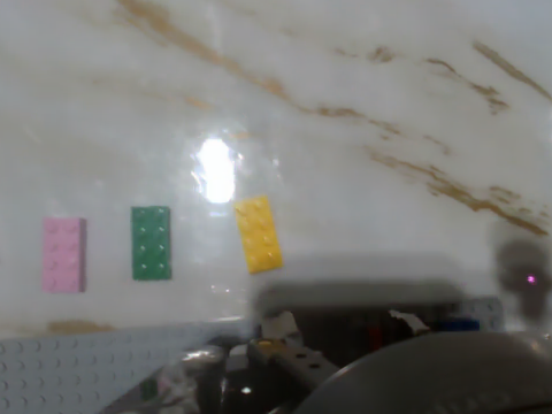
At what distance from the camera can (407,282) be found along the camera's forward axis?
24.4cm

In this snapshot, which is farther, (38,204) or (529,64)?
(529,64)

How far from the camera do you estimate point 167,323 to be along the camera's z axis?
0.235 metres

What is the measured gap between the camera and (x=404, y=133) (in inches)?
9.74

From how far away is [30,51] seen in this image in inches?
9.27

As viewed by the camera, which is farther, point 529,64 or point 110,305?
point 529,64

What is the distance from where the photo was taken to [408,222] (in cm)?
24.5

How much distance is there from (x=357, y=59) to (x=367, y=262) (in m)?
0.095

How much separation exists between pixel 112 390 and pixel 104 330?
2.7cm

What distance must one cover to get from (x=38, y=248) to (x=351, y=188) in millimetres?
146

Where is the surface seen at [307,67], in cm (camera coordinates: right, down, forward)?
(1.5, -6.5, 24.5)

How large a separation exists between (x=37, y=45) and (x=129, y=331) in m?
0.138

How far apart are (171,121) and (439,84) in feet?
0.415

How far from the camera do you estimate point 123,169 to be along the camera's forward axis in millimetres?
237

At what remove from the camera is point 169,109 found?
0.786 ft

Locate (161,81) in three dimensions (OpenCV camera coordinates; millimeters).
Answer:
(-53, -58, 240)

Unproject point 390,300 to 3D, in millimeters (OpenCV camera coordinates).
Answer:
(52, 43, 243)

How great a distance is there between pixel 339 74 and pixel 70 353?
0.583ft

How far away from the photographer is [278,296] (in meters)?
0.239

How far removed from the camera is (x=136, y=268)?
225 millimetres
